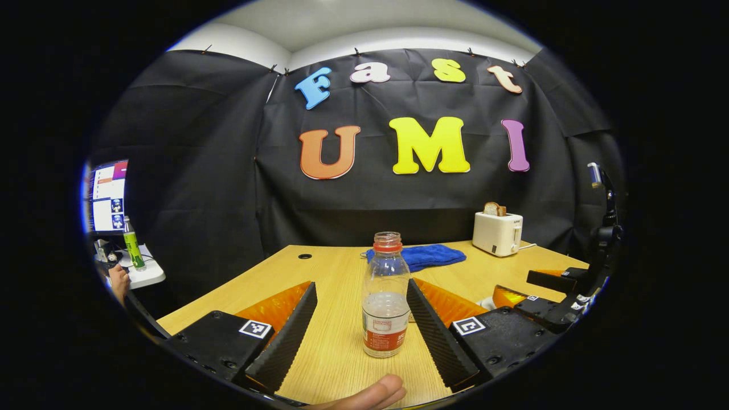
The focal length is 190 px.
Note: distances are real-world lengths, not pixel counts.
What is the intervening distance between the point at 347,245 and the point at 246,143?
725 millimetres

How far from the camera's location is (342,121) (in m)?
0.768

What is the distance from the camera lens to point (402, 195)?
2.416ft

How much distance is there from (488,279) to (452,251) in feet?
0.669

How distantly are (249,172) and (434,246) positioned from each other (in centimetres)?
86.6

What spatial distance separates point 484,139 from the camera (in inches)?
26.89

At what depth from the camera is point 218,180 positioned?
55.7cm

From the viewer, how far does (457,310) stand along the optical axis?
0.086 m

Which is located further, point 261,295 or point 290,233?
point 290,233

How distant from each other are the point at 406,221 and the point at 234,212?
74.4cm

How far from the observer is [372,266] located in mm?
185

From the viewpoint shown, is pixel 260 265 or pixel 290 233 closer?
pixel 260 265

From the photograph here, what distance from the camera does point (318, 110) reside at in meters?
0.787

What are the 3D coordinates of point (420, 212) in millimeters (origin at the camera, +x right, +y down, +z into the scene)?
(240, 24, 736)

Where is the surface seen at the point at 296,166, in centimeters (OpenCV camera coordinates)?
(-30.8, -21.1, 76.7)

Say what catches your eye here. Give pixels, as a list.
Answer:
- green bottle (132,250)
- clear uncapped water bottle (385,302)
- wooden table (336,353)
- monitor (106,196)

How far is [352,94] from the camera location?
0.773 meters

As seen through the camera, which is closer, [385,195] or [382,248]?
[382,248]
